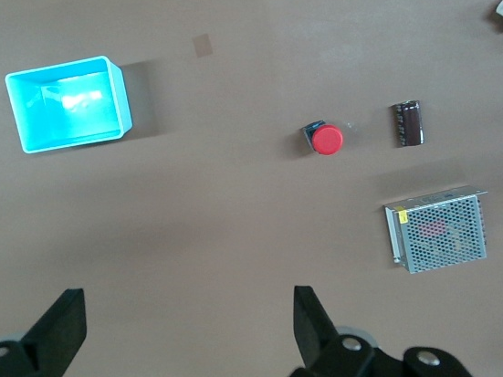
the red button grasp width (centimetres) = 3.8
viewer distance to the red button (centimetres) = 45.3
